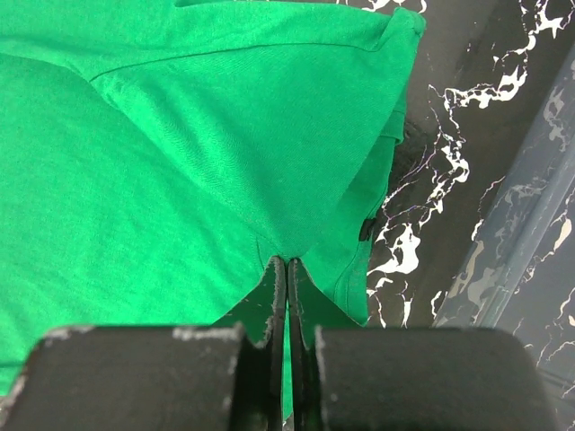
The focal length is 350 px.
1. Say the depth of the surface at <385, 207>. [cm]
27.1 cm
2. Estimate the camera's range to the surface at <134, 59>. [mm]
223 mm
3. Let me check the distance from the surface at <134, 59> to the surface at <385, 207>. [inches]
8.0 in
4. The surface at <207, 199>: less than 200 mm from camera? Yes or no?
No
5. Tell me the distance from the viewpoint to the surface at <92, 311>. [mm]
269 mm
